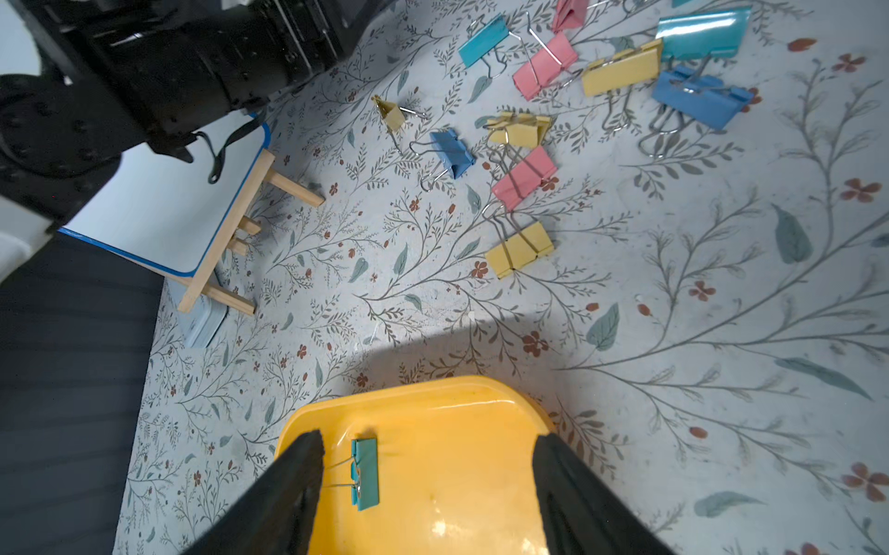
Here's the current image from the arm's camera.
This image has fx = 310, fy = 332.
Copying the photo's arrangement of the pale yellow binder clip at (520, 130) and the blue clip at (702, 97) onto a shelf, which side would the blue clip at (702, 97) occupy, left or right? Answer: right
Which way, right or left, would the pale yellow binder clip at (520, 130) travel in the picture if someone kicked it straight away from the teal clip at (699, 35)? Answer: left
Would the blue clip at (702, 97) be right of centre in a horizontally flipped copy of this image? Answer: no
From the camera's view, to sweep the teal clip at (699, 35) away from the gripper, do you sweep to the left? Answer: no
